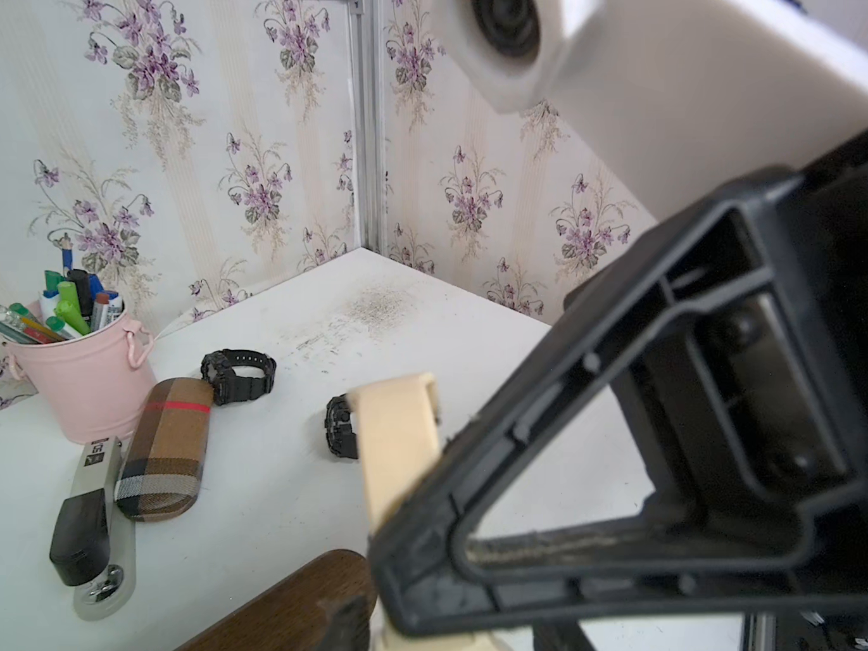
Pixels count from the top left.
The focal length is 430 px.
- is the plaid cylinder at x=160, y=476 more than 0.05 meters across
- Yes.
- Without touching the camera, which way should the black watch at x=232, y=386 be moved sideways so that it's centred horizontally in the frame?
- Right.
